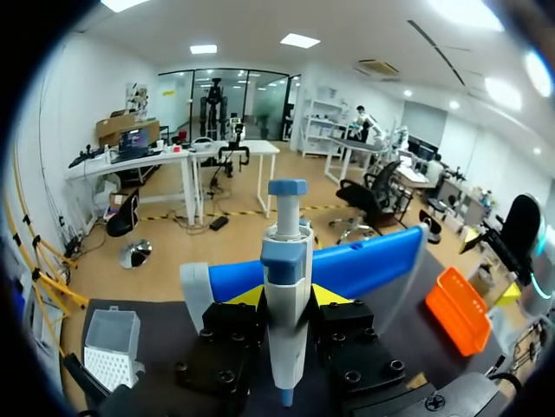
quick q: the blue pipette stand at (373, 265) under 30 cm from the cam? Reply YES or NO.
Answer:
YES
